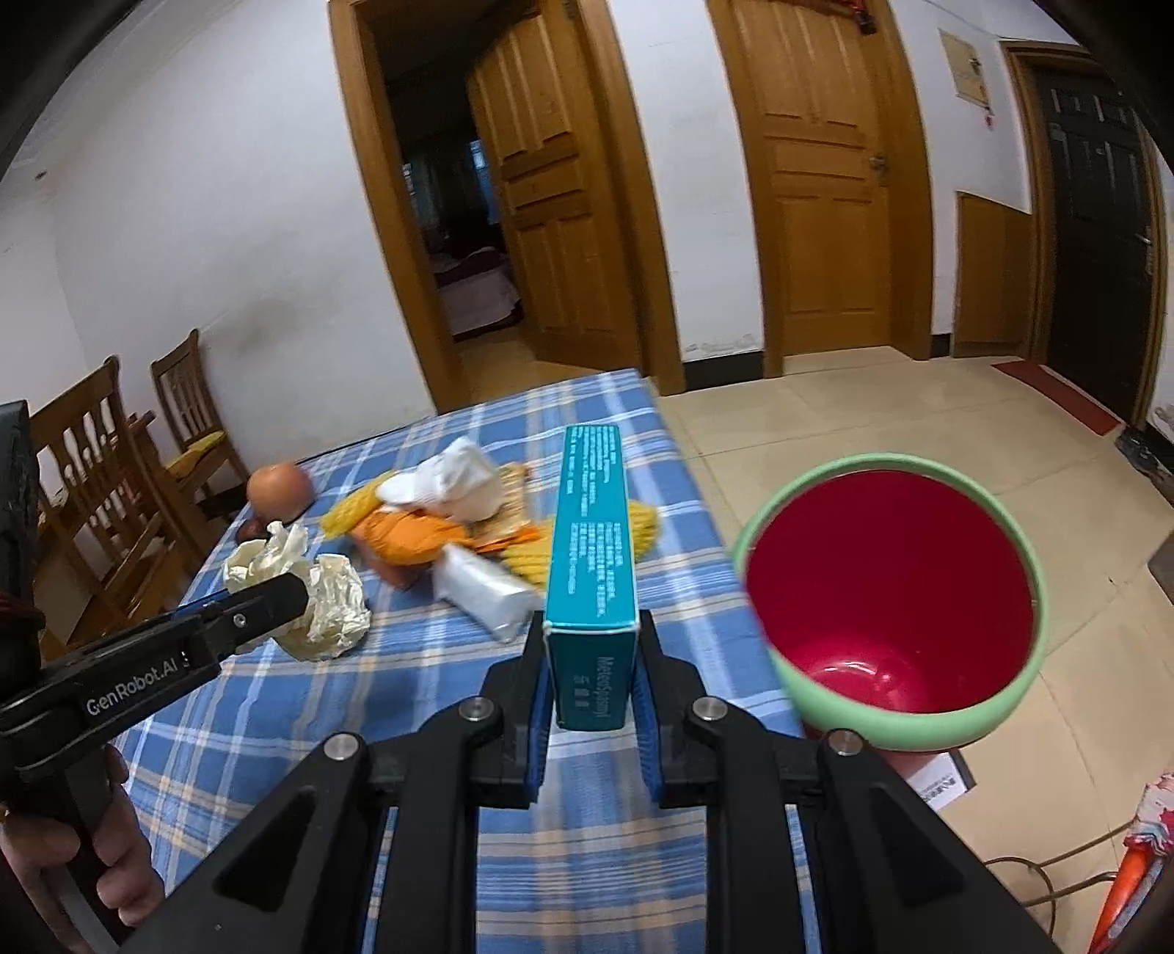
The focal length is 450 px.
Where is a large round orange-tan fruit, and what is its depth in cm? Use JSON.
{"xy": [279, 492], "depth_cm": 39.3}
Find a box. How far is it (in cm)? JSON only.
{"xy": [593, 614], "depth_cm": 9.1}
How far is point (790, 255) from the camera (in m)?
1.59
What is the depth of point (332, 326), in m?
1.43
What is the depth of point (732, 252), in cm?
141.7
